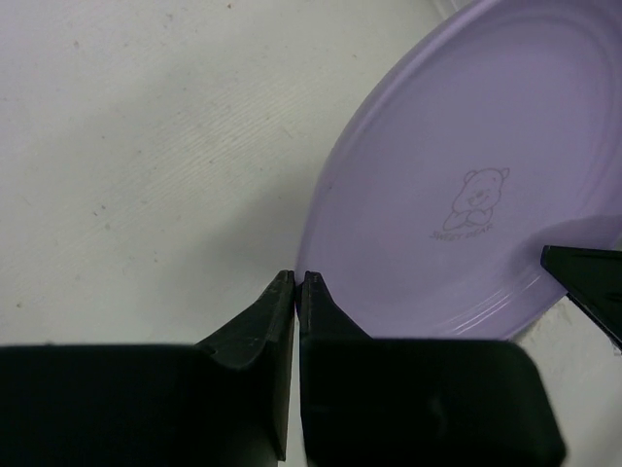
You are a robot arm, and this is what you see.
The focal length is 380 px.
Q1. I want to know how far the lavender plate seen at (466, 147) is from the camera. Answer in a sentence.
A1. Along the camera's viewing axis, the lavender plate seen at (466, 147) is 16.3 centimeters out.

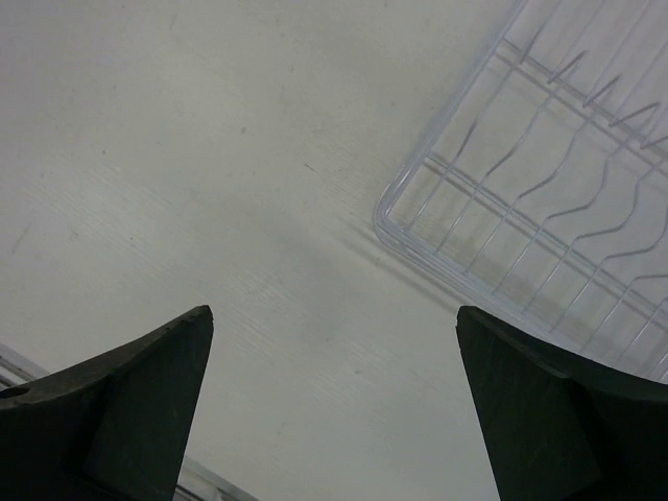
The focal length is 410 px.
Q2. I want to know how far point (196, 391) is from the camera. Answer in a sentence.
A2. Along the camera's viewing axis, point (196, 391) is 13.1 centimeters out.

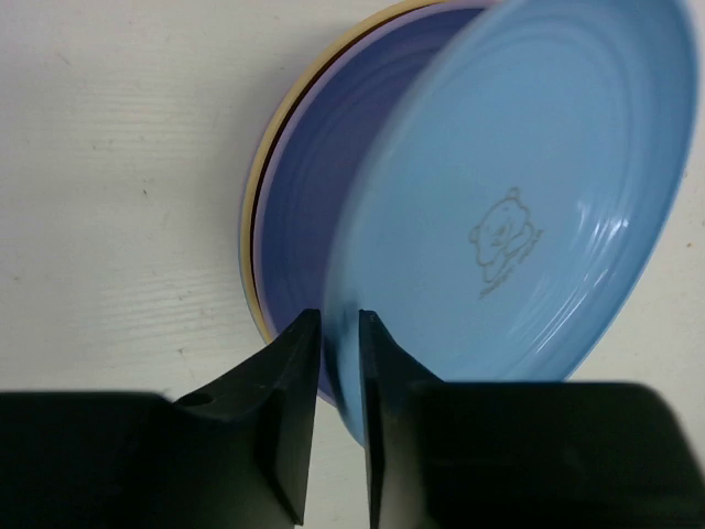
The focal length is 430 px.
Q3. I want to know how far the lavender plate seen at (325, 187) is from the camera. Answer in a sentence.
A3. Along the camera's viewing axis, the lavender plate seen at (325, 187) is 18.8 centimeters out.

